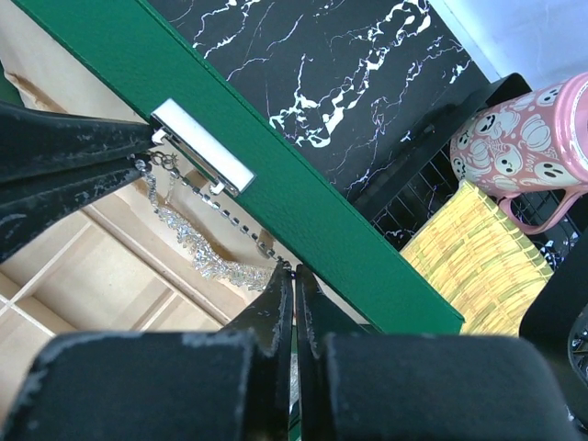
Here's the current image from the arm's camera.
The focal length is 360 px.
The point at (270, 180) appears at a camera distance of 0.115 metres.
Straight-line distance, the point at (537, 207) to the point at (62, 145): 0.476 metres.
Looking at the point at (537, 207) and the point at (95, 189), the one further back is the point at (537, 207).
